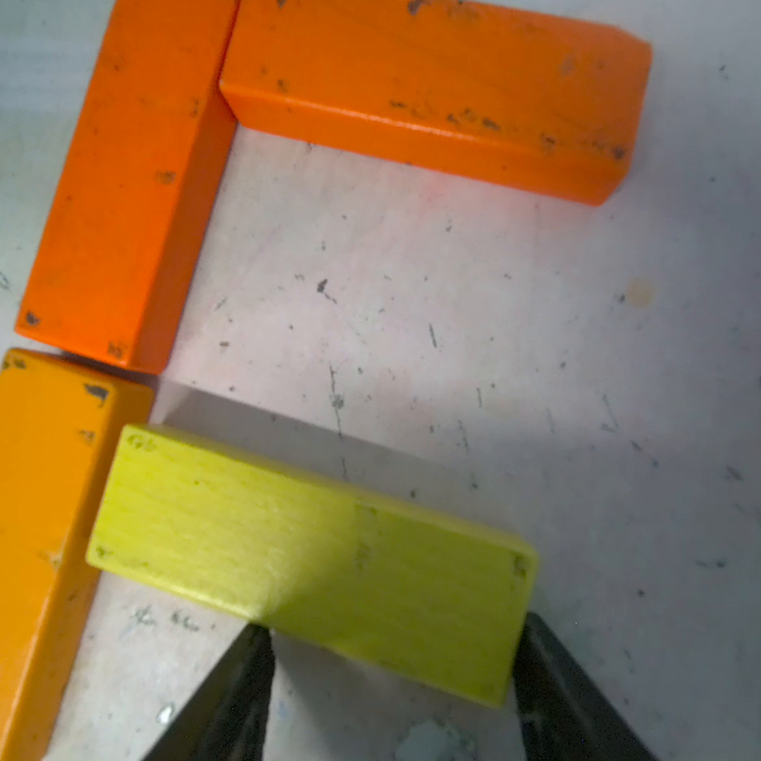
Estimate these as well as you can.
Give the true size of the yellow block near (394, 583) along its longest axis. I need it in millimeters. Roughly is fine.
=> 86 millimetres
Camera-to-light-orange block near (155, 128) range? I need it in millimeters. Roughly is fine.
=> 97 millimetres
From this vantage point, how far off is the yellow block near (394, 583)? I need it in millimeters. Roughly is fine.
=> 86 millimetres
